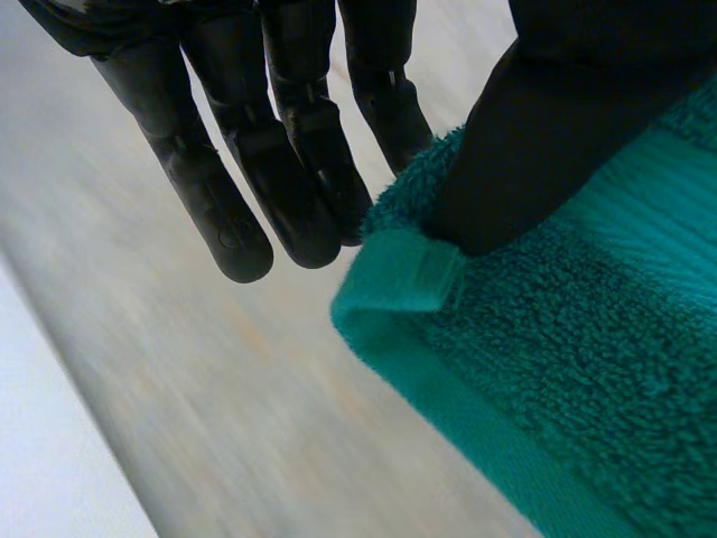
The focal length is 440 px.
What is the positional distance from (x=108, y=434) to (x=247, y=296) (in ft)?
0.803

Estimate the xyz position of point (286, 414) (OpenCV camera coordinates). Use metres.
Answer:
(-0.087, 0.169, 0.523)

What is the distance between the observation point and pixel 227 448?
52.3 cm

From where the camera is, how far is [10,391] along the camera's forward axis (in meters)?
0.526

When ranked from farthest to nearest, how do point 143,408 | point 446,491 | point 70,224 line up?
1. point 70,224
2. point 143,408
3. point 446,491

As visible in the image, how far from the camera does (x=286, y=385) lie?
0.533 m

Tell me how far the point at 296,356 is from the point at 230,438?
124 mm

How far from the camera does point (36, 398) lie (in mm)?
537

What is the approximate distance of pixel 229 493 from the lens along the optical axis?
0.509 m

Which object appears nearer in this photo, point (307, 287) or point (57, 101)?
point (307, 287)

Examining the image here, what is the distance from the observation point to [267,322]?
21.94 inches

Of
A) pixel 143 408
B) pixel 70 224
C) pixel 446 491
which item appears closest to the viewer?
pixel 446 491

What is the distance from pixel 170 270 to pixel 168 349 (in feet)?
0.349

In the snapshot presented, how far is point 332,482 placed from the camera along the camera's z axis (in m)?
0.496

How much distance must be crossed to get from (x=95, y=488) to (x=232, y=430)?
17.0 cm

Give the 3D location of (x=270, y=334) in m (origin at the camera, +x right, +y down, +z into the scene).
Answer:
(-0.112, 0.078, 0.552)

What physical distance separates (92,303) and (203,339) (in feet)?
0.579

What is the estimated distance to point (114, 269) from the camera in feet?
2.000

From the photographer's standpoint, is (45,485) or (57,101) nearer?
(45,485)

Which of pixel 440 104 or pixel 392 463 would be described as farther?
pixel 440 104

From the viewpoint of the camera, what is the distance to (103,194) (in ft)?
2.116

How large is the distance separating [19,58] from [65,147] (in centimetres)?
21.0

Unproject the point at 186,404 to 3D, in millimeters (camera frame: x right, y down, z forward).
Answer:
(-215, 164, 545)
